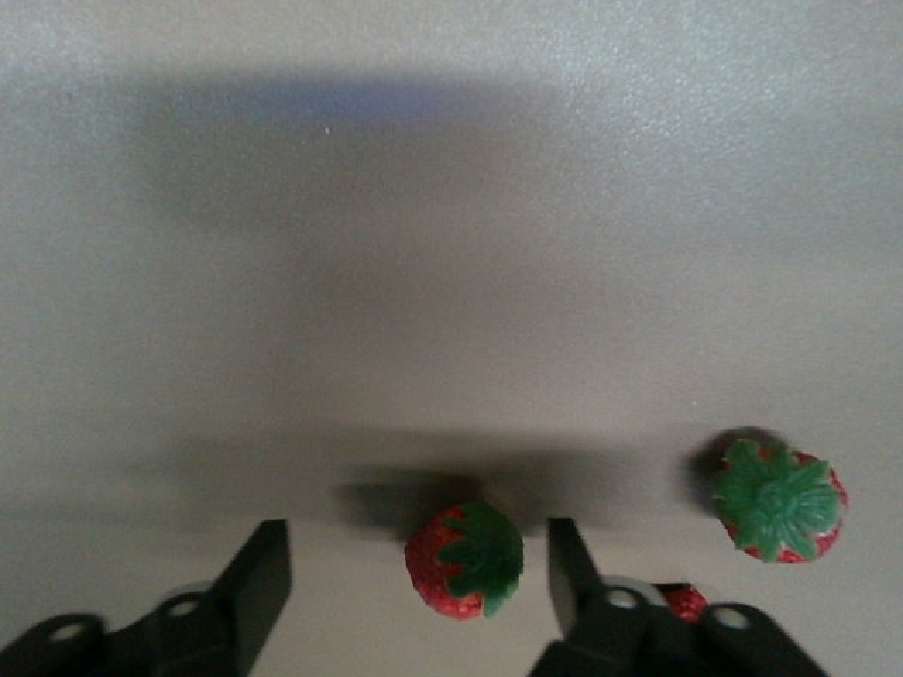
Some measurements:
Question: Which way is the strawberry at [466, 557], left or right of the gripper jaws?
A) right
B) left
Answer: A

Question: Depth reading at the strawberry at [466, 557]?
A) 2.2 centimetres
B) 14.6 centimetres
C) 7.7 centimetres
D) 4.1 centimetres
Answer: B

